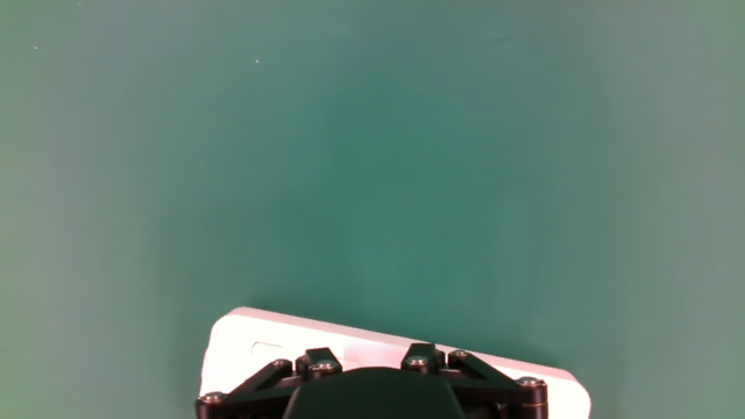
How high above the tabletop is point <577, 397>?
Its height is 0.03 metres.
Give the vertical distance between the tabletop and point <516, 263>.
Its height is 0.00 metres.
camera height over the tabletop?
It's 0.31 metres up.
